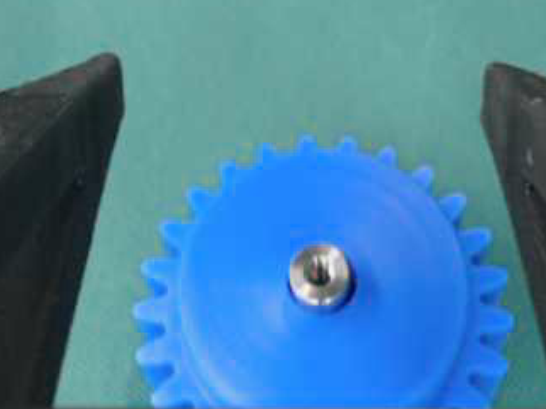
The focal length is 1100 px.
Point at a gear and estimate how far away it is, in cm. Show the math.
Pixel: (319, 287)
Edges: (144, 274), (506, 274)
Size in the image = 506 - 144 = 362 px
Physical size ≈ 7.7 cm
Distance from the camera = focal length · physical size / size in the image = 1100 · 7.7 / 362 = 23.4 cm
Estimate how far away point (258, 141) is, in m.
0.29
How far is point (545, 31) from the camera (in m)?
0.30
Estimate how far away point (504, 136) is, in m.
0.15
